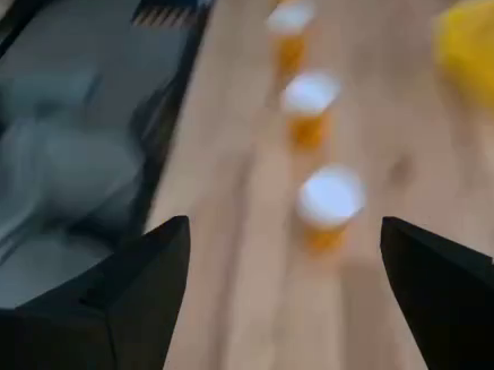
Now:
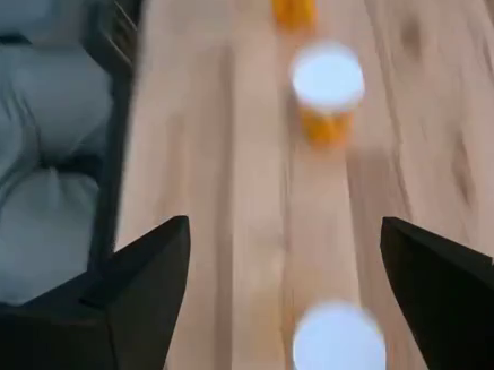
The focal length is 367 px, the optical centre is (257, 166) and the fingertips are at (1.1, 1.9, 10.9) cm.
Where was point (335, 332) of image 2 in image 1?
out of view
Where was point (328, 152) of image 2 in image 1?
[322, 259]
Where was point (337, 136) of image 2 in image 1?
[332, 246]
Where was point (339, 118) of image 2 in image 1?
[335, 230]
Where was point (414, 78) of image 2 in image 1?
[397, 204]
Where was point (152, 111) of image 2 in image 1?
[172, 200]
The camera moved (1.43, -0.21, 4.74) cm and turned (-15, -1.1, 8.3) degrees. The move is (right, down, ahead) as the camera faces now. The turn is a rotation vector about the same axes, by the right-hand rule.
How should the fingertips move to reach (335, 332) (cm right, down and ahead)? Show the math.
In image 1: out of view, so can't triangulate
Depth by eye ≈ 19.0 cm
Right of the camera = (x - centre x) · depth / focal length = (335 - 257) · 19.0 / 367 = 4.0 cm
Down from the camera = (y - centre y) · depth / focal length = (332 - 166) · 19.0 / 367 = 8.6 cm
Offset = (right, down, depth) - fingertips = (4.0, 8.6, 19.0) - (1.1, 1.9, 10.9) = (2.9, 6.7, 8.1) cm
Would the fingertips close on that exact spot? no
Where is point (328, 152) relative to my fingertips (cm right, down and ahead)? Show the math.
In image 1: (322, 259)
Lens distortion: small
Without the rotation = (322, 259) rotated by (15, 1.1, -8.3) degrees = (333, 151)
Disparity in x = 333 - 328 = 5 px, too small to triangulate
Depth by eye ≈ 28.8 cm
Right of the camera = (x - centre x) · depth / focal length = (328 - 257) · 28.8 / 367 = 5.6 cm
Down from the camera = (y - centre y) · depth / focal length = (152 - 166) · 28.8 / 367 = -1.1 cm
Offset = (right, down, depth) - fingertips = (5.6, -1.1, 28.8) - (1.1, 1.9, 10.9) = (4.5, -3.0, 17.9) cm
Would the fingertips close on that exact spot? no
